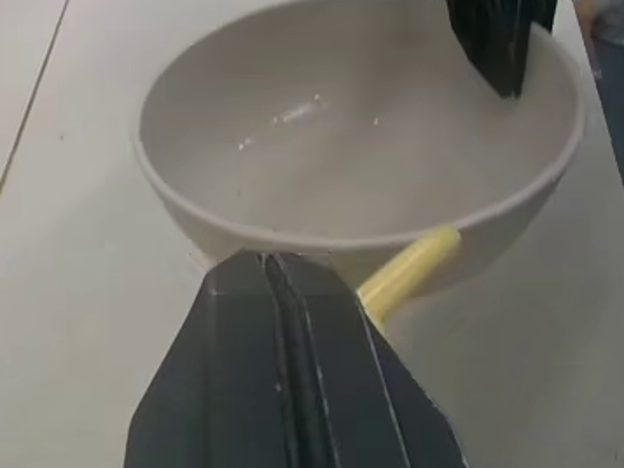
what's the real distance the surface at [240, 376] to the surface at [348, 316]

around 0.015 m

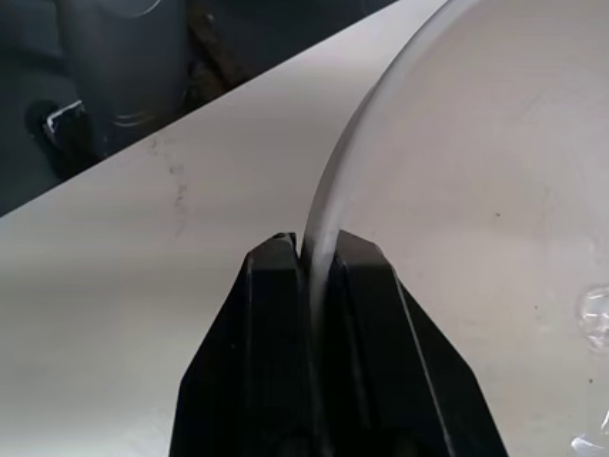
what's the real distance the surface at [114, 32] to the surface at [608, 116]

around 0.323 m

